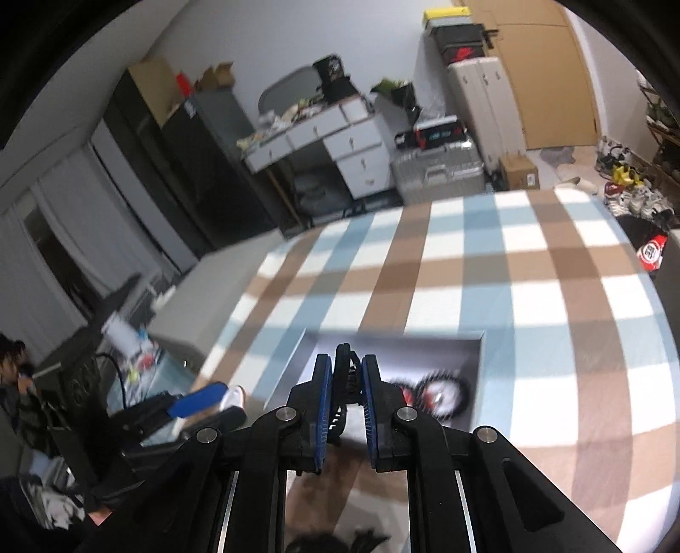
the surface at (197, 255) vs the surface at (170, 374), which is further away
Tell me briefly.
I think the surface at (197, 255).

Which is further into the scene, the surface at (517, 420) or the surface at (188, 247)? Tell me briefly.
I'd go with the surface at (188, 247).

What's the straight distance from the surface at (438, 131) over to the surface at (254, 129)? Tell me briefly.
Looks like 162cm.

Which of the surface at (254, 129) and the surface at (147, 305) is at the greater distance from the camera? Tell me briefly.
I think the surface at (254, 129).

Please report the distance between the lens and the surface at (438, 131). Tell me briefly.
About 103cm from the camera.

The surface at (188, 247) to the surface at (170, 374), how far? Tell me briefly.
228cm or so.

